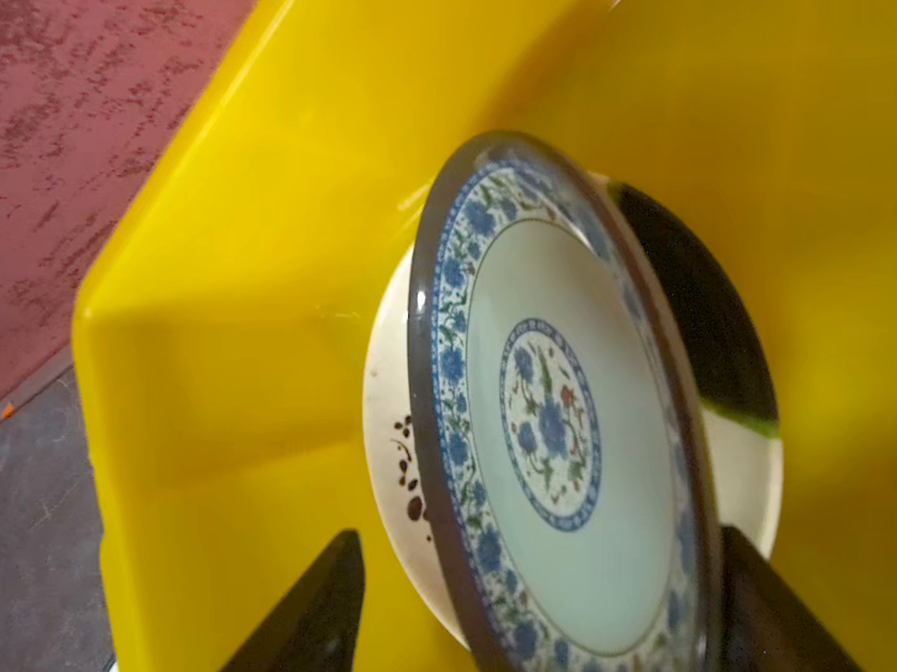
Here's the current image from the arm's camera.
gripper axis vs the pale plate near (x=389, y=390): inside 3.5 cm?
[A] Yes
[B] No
[B] No
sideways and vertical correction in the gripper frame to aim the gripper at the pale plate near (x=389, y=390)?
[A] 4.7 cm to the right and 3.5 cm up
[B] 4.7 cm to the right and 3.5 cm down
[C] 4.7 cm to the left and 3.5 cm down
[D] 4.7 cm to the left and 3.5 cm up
[C] 4.7 cm to the left and 3.5 cm down
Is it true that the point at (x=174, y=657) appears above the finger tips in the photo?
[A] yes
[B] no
[B] no
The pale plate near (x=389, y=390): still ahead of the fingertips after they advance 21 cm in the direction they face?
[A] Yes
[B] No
[B] No
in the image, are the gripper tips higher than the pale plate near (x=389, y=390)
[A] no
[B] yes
[A] no
